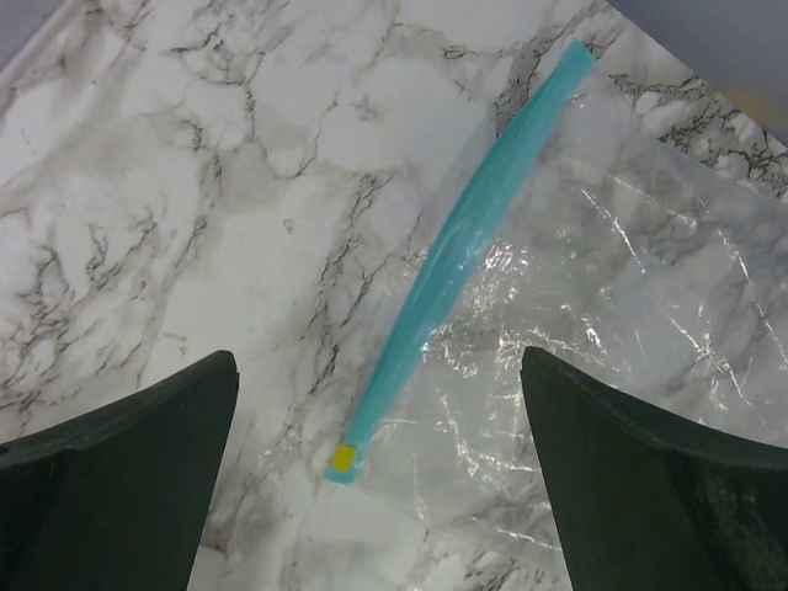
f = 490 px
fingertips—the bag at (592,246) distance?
18.3cm
